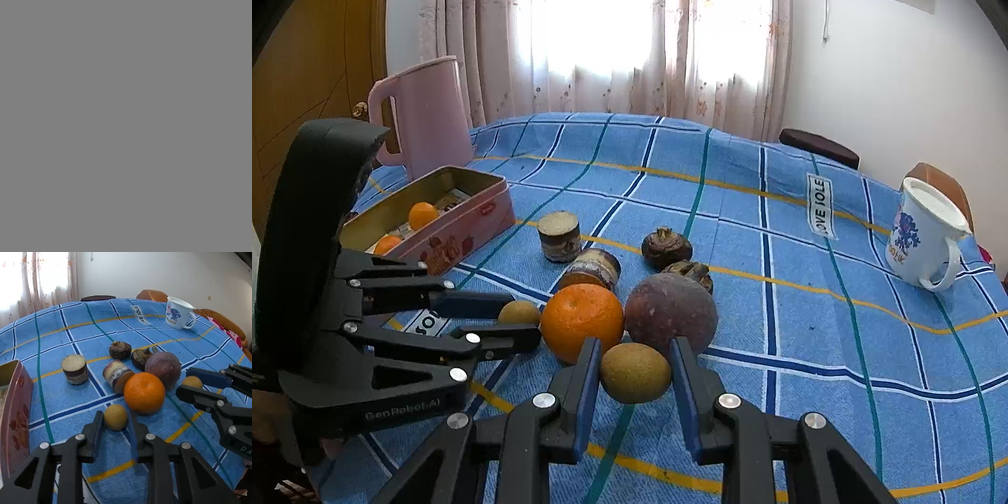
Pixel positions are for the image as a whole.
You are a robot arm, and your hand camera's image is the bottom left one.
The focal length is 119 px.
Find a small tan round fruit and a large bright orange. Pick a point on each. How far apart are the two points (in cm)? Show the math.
Small tan round fruit: at (115, 417), depth ~ 10.9 cm
Large bright orange: at (144, 392), depth ~ 11.3 cm
Offset across the image ~ 3.6 cm
Depth offset = 11.3 - 10.9 = 0.4 cm
Distance = sqrt(offset across the image**2 + depth offset**2) = sqrt(3.6**2 + 0.4**2) = 3.6 cm
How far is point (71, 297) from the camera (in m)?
1.584
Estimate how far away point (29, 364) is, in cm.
18.3
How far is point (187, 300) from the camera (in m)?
1.710
